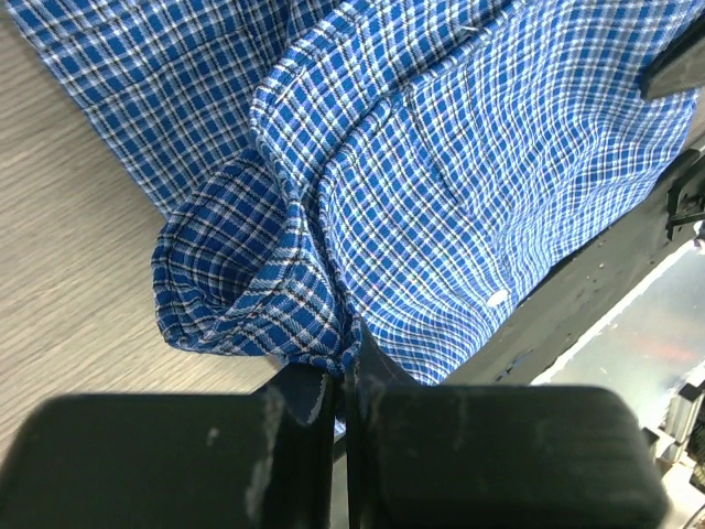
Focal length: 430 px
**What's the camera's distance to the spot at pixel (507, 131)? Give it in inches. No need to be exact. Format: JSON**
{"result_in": 7}

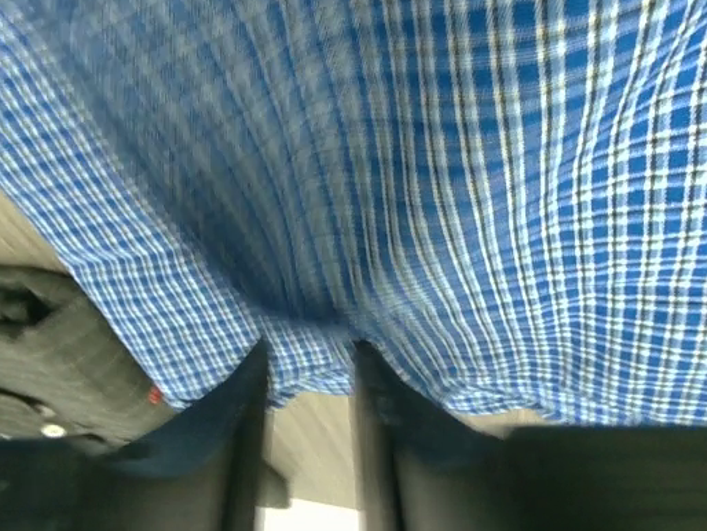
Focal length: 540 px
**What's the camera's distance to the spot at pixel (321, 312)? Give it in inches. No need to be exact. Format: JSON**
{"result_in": 7}

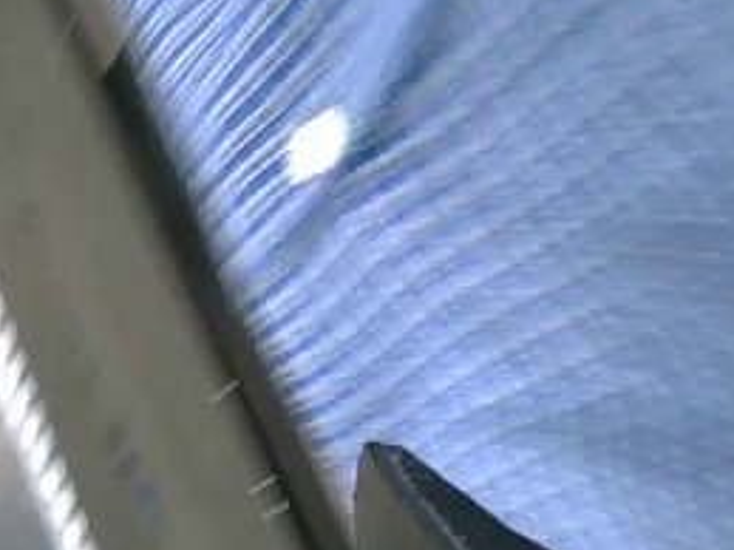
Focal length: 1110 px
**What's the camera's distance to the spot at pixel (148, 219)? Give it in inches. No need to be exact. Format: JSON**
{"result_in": 13}

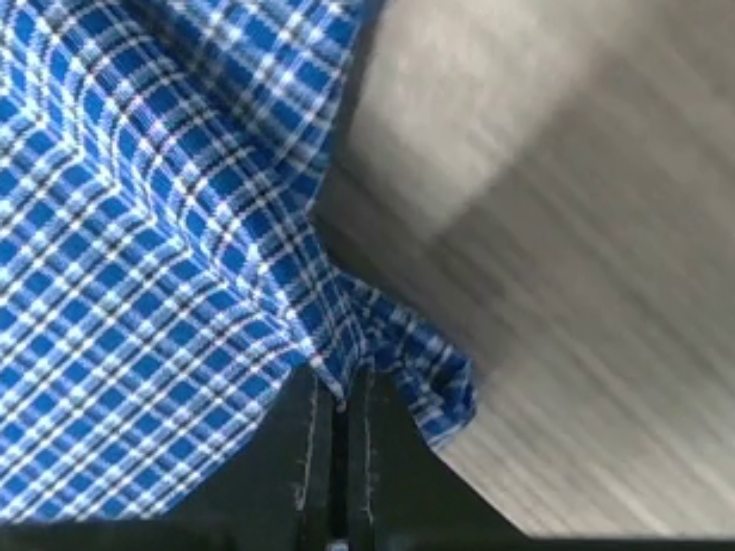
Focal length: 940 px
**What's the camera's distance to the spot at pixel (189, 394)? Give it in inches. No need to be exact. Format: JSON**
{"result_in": 6}

